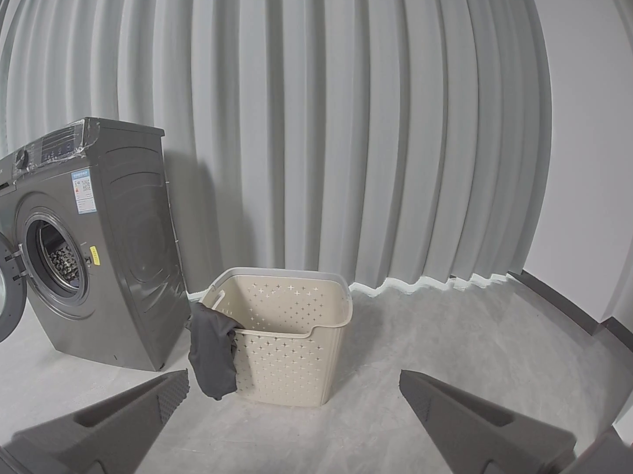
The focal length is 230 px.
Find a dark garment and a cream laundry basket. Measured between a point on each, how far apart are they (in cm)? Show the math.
Dark garment: pixel (212, 349), depth ≈ 50.3 cm
Cream laundry basket: pixel (290, 344), depth ≈ 51.8 cm
Difference across the image ≈ 18.6 cm
Depth difference = 51.8 - 50.3 = 1.5 cm
Distance = √(difference across the image² + depth difference²) = √(18.6² + 1.5²) = 18.7 cm
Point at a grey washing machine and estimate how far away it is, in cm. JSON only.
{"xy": [97, 248], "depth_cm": 51.0}
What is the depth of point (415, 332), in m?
0.93
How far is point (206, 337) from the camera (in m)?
0.50
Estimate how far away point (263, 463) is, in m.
0.47
